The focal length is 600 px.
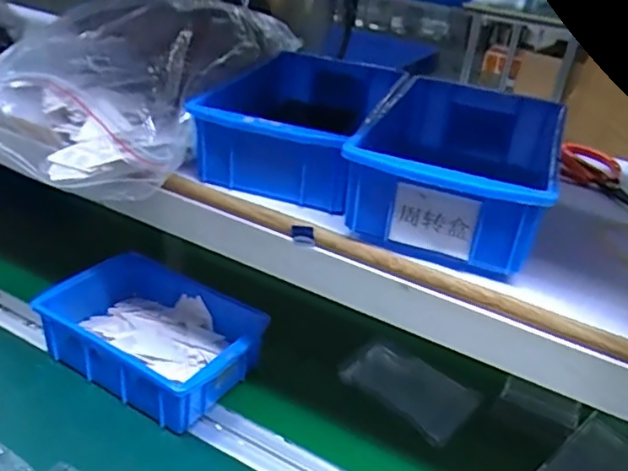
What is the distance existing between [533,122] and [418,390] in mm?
282

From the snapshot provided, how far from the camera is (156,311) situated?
64.8cm

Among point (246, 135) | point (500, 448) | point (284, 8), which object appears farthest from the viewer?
point (284, 8)

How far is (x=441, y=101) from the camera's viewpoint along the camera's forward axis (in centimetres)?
51.7

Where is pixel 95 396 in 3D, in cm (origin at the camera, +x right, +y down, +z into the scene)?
(-20.9, 15.4, 57.6)

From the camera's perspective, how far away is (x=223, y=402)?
591mm

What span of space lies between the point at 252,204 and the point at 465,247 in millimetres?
163

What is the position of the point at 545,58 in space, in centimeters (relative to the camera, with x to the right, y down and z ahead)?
(89.1, -68.0, 230.9)

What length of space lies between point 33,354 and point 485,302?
468mm

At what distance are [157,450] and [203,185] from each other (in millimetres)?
247

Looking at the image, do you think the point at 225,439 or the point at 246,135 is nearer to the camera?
the point at 246,135

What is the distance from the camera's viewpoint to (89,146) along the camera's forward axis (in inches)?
19.16

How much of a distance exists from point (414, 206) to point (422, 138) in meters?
0.18

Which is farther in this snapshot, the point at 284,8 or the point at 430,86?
the point at 284,8

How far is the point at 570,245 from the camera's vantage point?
0.42 metres

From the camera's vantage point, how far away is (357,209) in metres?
0.40

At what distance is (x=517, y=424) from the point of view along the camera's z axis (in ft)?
1.87

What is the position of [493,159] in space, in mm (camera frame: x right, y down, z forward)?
(158, -67, 528)

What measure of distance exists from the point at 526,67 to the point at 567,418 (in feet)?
6.70

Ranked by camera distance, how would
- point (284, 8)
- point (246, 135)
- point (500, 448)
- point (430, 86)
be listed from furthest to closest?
1. point (284, 8)
2. point (500, 448)
3. point (430, 86)
4. point (246, 135)

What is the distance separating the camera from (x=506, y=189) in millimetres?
351

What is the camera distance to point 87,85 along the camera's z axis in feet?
1.69

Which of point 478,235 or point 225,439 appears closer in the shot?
point 478,235
